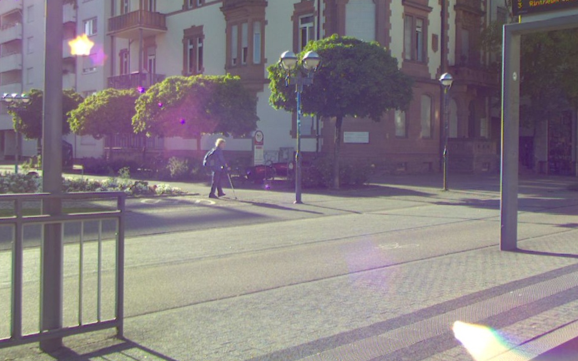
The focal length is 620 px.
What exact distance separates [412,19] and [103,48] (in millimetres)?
24330

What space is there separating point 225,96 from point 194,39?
13.0m

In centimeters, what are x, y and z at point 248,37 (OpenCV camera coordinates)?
(-223, -747, 3344)

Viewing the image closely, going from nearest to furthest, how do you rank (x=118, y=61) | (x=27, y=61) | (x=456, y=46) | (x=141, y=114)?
1. (x=141, y=114)
2. (x=456, y=46)
3. (x=118, y=61)
4. (x=27, y=61)

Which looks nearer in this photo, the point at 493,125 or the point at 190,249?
the point at 190,249

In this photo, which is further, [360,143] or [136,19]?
[136,19]

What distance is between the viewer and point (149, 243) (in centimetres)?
921

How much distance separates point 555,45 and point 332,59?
57.2 ft

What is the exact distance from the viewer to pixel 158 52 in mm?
40346

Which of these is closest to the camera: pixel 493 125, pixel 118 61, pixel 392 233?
pixel 392 233

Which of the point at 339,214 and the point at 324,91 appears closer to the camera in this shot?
the point at 339,214

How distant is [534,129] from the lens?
3986 centimetres

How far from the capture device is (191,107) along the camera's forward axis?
2527cm

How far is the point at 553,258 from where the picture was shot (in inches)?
287

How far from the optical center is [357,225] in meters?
11.2

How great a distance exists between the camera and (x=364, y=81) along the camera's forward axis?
19769mm

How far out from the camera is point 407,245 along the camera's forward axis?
334 inches

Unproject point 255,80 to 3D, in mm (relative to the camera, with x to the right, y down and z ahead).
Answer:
(-1819, -5212, 33459)

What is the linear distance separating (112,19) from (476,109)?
935 inches

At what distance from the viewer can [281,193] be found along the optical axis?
18.5m

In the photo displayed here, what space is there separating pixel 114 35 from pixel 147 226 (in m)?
38.2

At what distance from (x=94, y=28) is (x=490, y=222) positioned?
41.7m

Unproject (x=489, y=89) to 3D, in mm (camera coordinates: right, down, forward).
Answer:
(11339, -5032, 36643)
